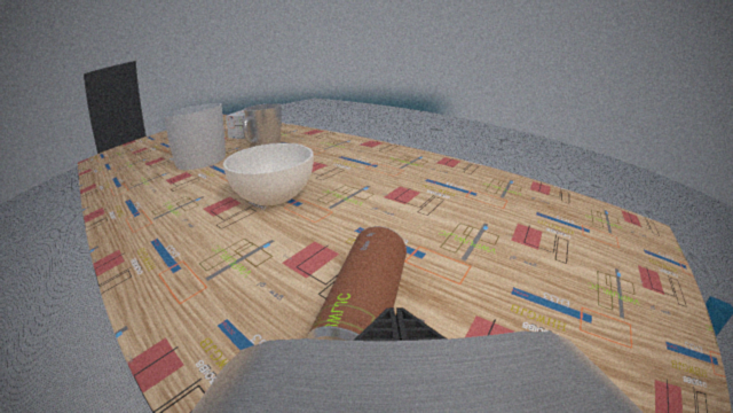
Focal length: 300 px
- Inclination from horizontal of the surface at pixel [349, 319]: 7 deg
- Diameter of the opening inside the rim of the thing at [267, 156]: 5.2 inches
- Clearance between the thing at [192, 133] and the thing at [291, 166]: 6.6 inches
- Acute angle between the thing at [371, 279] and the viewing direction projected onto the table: 14 deg
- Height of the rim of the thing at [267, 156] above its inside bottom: 2.3 inches
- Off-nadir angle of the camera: 62 deg
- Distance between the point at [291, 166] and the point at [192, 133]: 12.2 inches
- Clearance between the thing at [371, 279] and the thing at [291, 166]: 5.8 inches
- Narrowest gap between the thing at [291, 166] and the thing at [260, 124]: 7.0 inches
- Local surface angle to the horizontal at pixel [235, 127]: 90 deg
